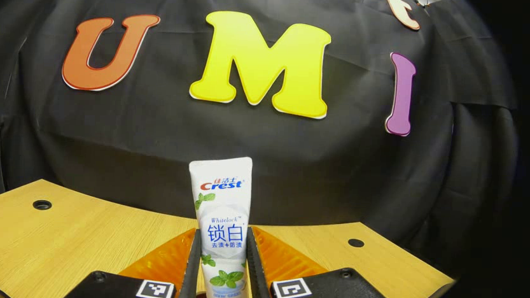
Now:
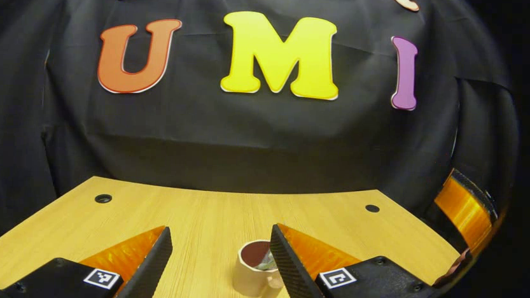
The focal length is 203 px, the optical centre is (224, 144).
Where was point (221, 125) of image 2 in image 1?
[184, 137]
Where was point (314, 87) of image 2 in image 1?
[299, 102]
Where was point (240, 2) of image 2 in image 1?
[228, 2]
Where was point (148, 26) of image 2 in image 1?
[125, 20]
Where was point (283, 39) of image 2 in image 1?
[269, 44]
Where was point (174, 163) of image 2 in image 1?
[125, 178]
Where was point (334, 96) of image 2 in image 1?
[321, 114]
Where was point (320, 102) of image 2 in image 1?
[305, 121]
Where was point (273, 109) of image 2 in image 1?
[248, 123]
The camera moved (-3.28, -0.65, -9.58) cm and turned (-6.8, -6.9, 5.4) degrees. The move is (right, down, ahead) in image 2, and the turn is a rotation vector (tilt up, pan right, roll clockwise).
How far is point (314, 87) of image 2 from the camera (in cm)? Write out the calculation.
Same point in image 1: (299, 102)
Lens distortion: too large to triangulate
Depth by eye: about 51.0 cm
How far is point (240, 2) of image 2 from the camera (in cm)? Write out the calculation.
Same point in image 1: (228, 2)
Lens distortion: too large to triangulate
Depth by eye: about 47.7 cm
